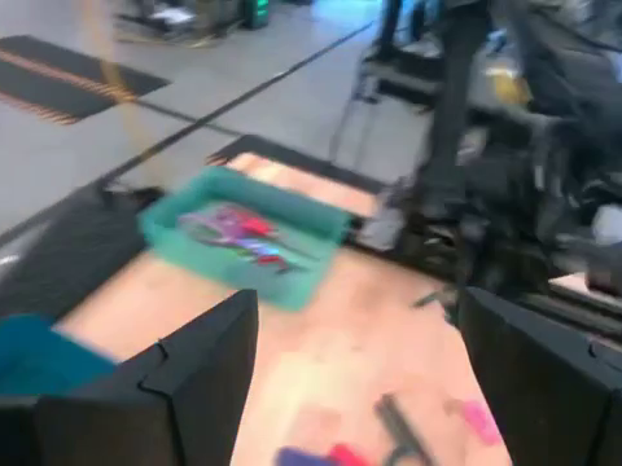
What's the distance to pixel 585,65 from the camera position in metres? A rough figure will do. 0.3
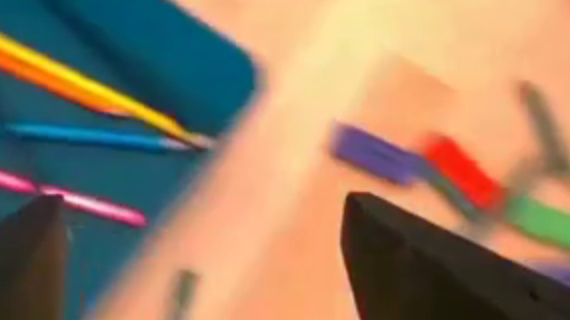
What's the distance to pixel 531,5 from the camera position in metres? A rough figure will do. 0.5
